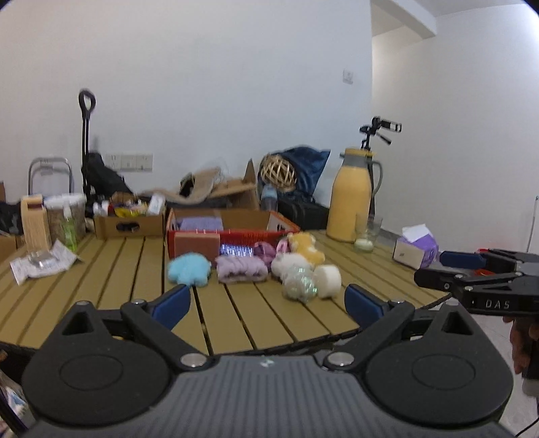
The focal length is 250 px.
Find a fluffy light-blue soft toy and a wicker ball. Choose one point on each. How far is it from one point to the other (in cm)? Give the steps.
Fluffy light-blue soft toy: pixel (189, 270), depth ≈ 44.9 cm
Wicker ball: pixel (278, 172), depth ≈ 125.6 cm
Offset across the image ≈ 40.1 cm
Depth offset = 125.6 − 44.9 = 80.7 cm
Straight-line distance = √(offset across the image² + depth offset²) = √(40.1² + 80.7²) = 90.1 cm
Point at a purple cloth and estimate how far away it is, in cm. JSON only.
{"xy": [201, 222], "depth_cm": 73.5}
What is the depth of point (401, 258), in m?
0.636
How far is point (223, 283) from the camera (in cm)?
47.1
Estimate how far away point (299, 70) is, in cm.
130.5
